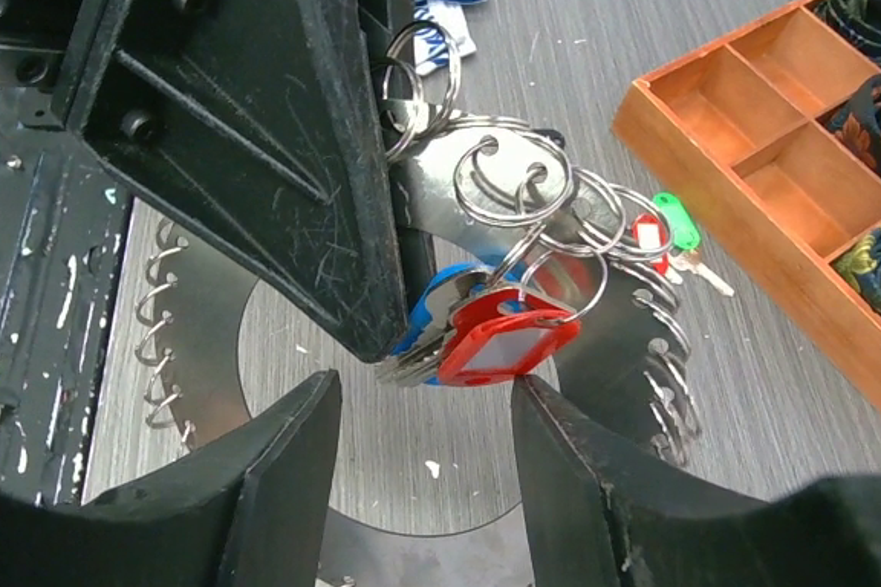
Question: Do the gripper's fingertips sit more than 0.2 m away from the green tag at x=684, y=231, measured in a straight line? Write 1 for yes and 0 for no.
Answer: 1

Question: Reply with right or left: which side of the red tag at x=497, y=346 is the green tag at x=684, y=231 on in the image?
Answer: Right

Question: To bring the green tag at x=684, y=231 over to the red tag at x=497, y=346, does the robot need to move it down or up in the image?
Answer: Down

